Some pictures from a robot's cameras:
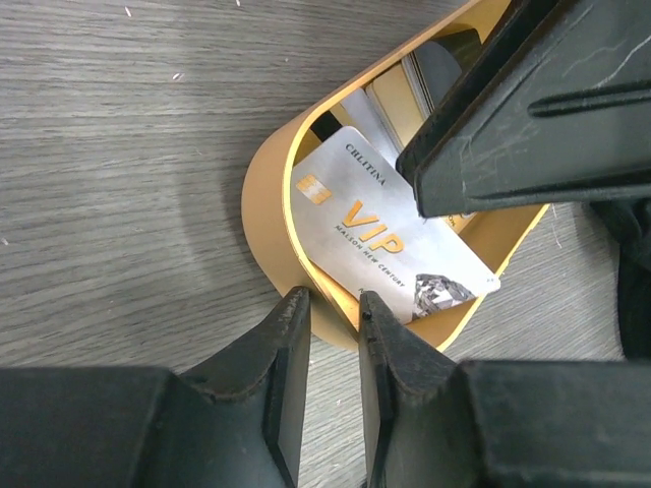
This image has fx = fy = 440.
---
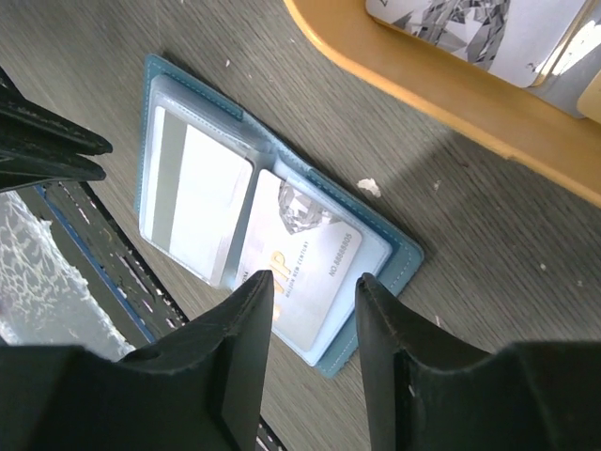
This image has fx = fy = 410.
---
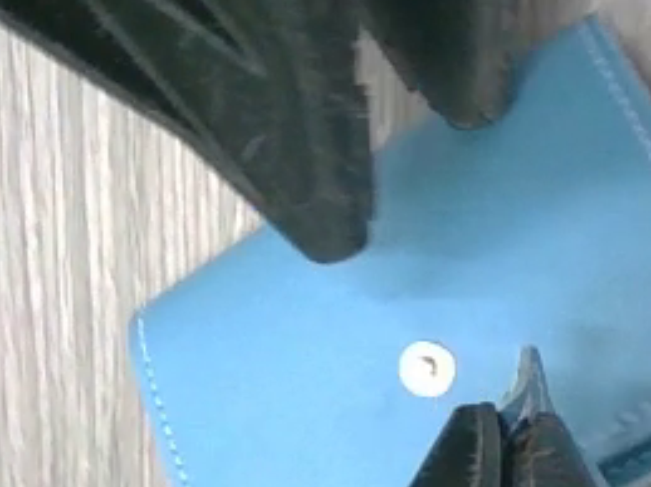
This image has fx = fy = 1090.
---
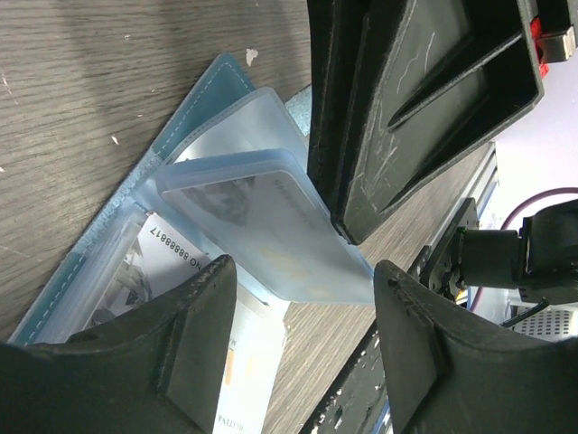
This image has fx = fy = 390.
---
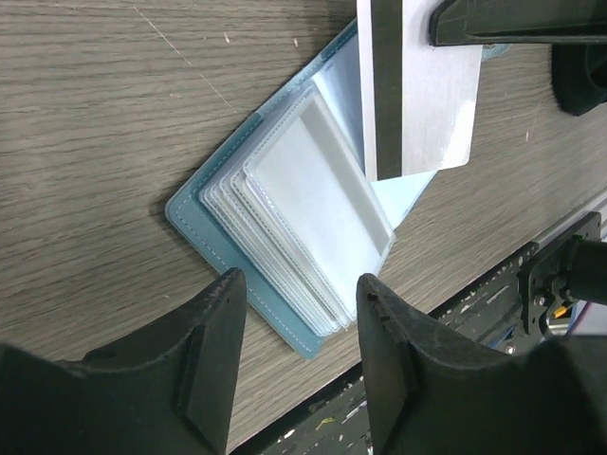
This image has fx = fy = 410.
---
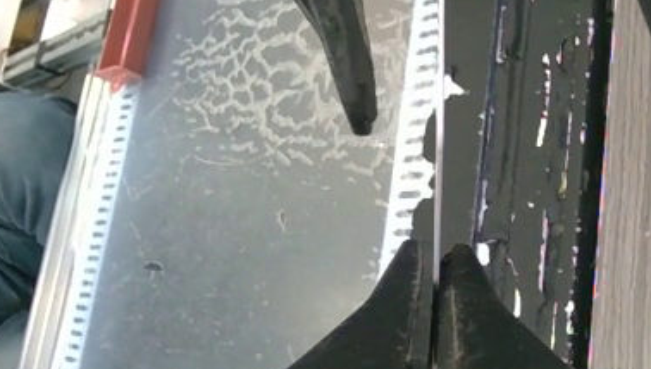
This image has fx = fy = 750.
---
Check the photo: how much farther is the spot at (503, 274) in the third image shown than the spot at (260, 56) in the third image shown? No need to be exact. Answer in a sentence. Seen from the camera, the spot at (503, 274) in the third image shown lies further off than the spot at (260, 56) in the third image shown by about 0.03 m.
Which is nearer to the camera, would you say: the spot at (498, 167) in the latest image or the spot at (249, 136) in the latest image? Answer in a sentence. Of the two, the spot at (498, 167) in the latest image and the spot at (249, 136) in the latest image, the one nearest the camera is the spot at (498, 167) in the latest image.
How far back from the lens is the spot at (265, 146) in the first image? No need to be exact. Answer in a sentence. From the lens, the spot at (265, 146) in the first image is about 0.16 m away.
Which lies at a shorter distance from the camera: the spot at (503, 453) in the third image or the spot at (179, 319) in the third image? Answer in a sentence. Of the spot at (503, 453) in the third image and the spot at (179, 319) in the third image, nearest the camera position is the spot at (503, 453) in the third image.
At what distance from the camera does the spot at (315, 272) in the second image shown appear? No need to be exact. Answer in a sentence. The picture puts the spot at (315, 272) in the second image shown at a depth of 0.18 m.
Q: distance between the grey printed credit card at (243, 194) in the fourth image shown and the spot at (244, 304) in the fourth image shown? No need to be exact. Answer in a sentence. distance from the grey printed credit card at (243, 194) in the fourth image shown to the spot at (244, 304) in the fourth image shown is roughly 0.06 m
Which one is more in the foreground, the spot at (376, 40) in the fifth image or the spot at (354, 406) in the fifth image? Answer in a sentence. Measured from the camera, the closer of the spot at (376, 40) in the fifth image and the spot at (354, 406) in the fifth image is the spot at (376, 40) in the fifth image.
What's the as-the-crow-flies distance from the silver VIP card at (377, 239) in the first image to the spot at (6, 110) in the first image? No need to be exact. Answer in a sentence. The distance separating the silver VIP card at (377, 239) in the first image and the spot at (6, 110) in the first image is roughly 0.12 m.
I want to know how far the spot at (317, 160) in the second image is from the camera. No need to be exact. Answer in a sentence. The distance between the lens and the spot at (317, 160) in the second image is 0.17 m.
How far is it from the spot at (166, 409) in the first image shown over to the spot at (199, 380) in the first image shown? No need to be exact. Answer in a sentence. The distance from the spot at (166, 409) in the first image shown to the spot at (199, 380) in the first image shown is 0.04 m.
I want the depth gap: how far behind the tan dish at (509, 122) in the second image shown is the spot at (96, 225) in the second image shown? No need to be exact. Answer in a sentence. How much farther the spot at (96, 225) in the second image shown is than the tan dish at (509, 122) in the second image shown from the camera: 0.23 m.
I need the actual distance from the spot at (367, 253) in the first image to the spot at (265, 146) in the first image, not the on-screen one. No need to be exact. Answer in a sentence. The straight-line distance between the spot at (367, 253) in the first image and the spot at (265, 146) in the first image is 0.05 m.
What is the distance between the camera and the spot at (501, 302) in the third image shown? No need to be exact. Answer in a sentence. The spot at (501, 302) in the third image shown lies at roughly 0.17 m from the camera.
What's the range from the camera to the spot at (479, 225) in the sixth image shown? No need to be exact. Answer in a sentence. The z-distance from the camera to the spot at (479, 225) in the sixth image shown is 0.38 m.
